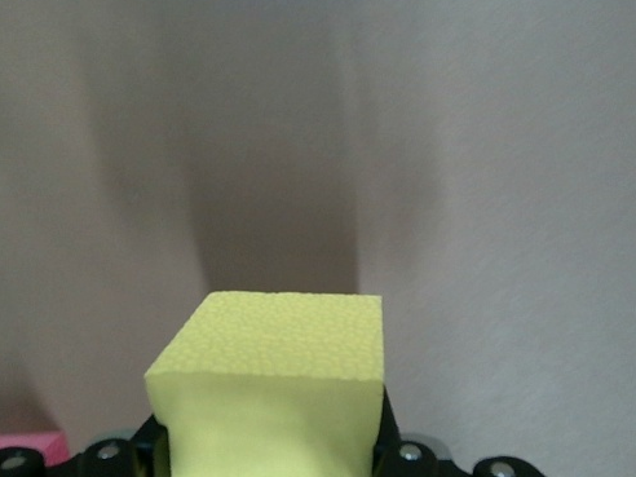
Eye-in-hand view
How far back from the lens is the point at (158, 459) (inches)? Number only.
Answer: 4.9
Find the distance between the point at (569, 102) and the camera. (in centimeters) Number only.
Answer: 18.9
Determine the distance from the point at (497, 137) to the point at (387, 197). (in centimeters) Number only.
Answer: 4.9
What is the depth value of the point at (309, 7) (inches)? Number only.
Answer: 7.9
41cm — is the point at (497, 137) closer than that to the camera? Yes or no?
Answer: Yes
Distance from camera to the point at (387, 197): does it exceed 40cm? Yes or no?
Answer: No
